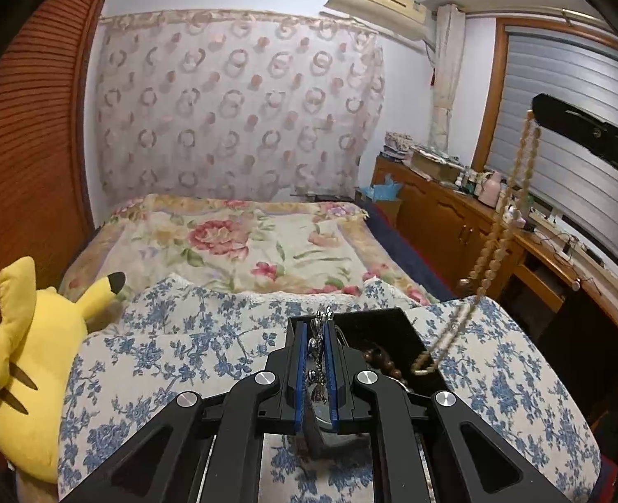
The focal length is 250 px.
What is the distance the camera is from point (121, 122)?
1.307 m

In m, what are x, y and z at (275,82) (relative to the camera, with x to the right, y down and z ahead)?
(-0.258, -1.257, 1.572)

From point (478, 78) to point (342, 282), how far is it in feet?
6.701

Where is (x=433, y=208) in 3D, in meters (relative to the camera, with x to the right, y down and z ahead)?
(0.847, -0.300, 1.568)

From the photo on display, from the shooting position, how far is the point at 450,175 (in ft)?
5.083

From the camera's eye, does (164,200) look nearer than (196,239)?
No

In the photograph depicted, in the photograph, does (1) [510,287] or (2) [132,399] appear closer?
(2) [132,399]

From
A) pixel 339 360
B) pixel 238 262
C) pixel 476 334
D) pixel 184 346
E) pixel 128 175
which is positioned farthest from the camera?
pixel 128 175

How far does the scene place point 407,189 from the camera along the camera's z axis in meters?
1.813

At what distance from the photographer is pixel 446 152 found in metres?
1.802

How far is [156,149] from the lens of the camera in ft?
5.030

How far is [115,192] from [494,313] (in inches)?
91.41

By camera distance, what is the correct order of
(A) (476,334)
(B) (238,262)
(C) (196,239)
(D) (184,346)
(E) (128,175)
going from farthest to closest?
(E) (128,175), (C) (196,239), (B) (238,262), (A) (476,334), (D) (184,346)

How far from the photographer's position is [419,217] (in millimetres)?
1700

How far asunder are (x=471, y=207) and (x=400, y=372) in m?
1.420

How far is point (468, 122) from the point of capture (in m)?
1.568

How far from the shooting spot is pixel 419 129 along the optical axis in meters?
2.035

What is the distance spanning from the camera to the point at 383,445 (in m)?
0.048

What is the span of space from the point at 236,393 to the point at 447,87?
2381 millimetres

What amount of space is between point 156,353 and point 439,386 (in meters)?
0.292

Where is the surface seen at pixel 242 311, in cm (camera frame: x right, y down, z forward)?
(-17.6, 15.5, 63.6)

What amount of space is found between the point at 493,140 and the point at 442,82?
653 mm

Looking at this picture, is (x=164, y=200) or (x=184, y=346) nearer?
(x=184, y=346)
